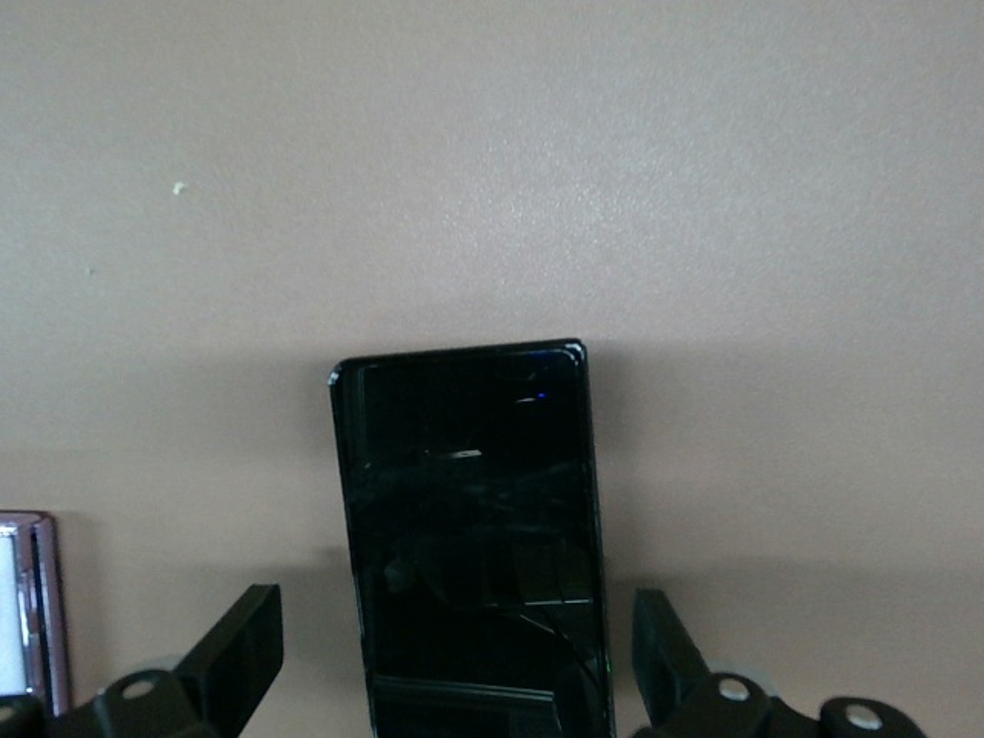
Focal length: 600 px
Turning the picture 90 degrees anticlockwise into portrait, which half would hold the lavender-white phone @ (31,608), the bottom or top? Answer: bottom
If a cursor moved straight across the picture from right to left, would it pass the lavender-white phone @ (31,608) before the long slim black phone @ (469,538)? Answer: no
